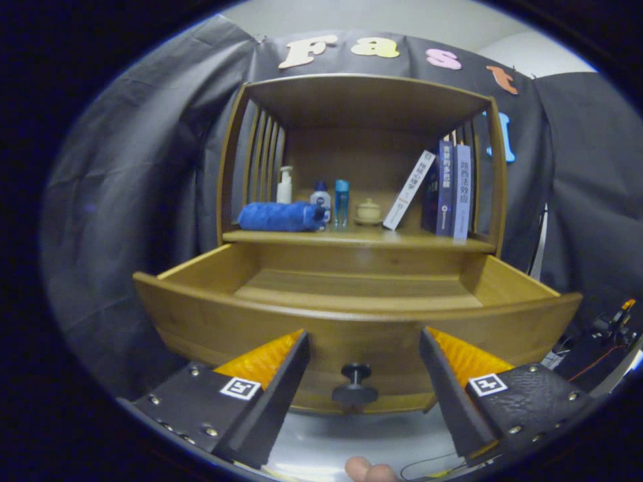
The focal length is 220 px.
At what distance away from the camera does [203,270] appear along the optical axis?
30.9 centimetres

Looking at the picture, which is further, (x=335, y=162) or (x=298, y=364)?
(x=335, y=162)

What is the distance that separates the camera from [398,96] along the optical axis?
380 millimetres

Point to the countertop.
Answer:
(362,236)

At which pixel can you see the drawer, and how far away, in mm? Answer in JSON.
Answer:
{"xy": [213, 314], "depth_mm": 162}

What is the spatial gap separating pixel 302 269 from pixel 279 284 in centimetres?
7.6

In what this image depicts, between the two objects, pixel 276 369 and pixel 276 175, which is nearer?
pixel 276 369

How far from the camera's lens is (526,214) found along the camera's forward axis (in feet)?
2.21

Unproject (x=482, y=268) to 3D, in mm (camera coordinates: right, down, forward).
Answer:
(311, 61, 341)

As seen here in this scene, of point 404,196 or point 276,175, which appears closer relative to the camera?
point 404,196

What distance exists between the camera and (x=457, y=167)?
0.40 m

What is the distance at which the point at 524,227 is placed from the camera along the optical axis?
2.260 ft

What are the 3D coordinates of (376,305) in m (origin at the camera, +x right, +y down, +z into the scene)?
(0.091, 0.128, 0.355)

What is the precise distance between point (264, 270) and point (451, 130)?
0.71 metres

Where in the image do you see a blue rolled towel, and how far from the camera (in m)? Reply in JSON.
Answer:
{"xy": [279, 216], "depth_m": 0.424}

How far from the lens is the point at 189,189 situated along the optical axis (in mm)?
692

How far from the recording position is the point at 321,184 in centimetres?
63.1

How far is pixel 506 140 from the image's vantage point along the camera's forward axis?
2.008 feet

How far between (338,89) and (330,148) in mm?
293

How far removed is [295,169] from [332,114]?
0.24 meters
